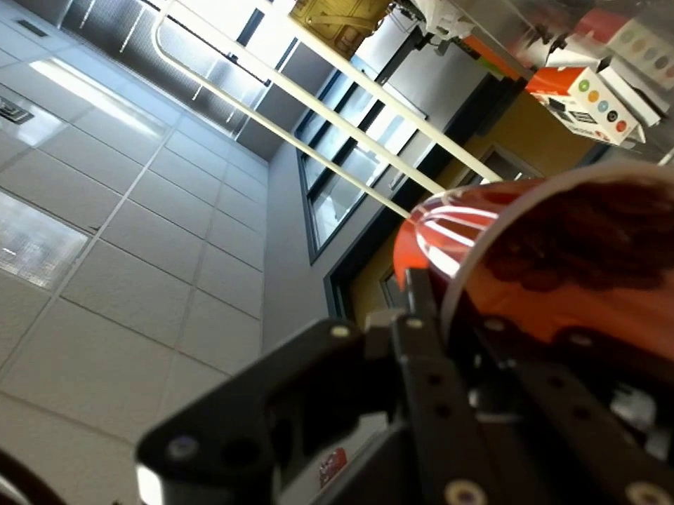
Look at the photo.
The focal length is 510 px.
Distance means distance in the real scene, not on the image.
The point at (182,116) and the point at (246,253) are 2.21 m apart.
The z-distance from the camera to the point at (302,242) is 4.47 m.
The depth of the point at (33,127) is 3.62 m.
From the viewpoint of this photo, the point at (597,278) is 0.17 m away.
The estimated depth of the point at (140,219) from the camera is 3.65 m.
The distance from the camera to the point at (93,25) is 5.64 m.
